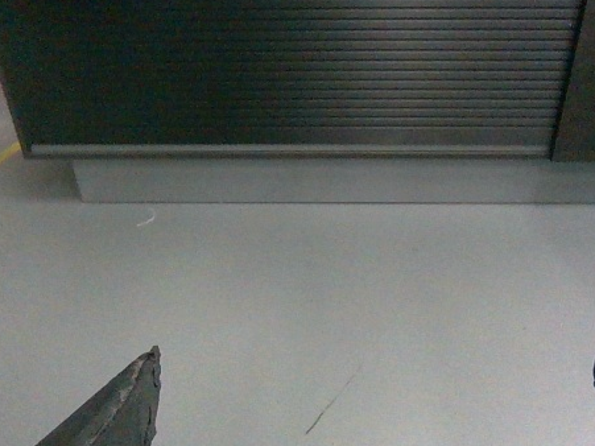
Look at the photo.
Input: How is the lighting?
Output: Dim and fairly even
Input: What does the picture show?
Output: A mostly bare grey surface with a dark ribbed panel along the back and part of a dark gripper at the lower left.
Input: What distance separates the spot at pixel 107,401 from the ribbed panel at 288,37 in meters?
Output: About 1.23 meters.
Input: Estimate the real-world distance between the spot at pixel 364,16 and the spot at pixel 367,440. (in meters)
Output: They're about 0.90 meters apart.
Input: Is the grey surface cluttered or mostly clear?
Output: The grey surface is mostly clear, with just a few marks on it.
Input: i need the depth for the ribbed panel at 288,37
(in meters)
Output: About 1.23 meters from the camera.
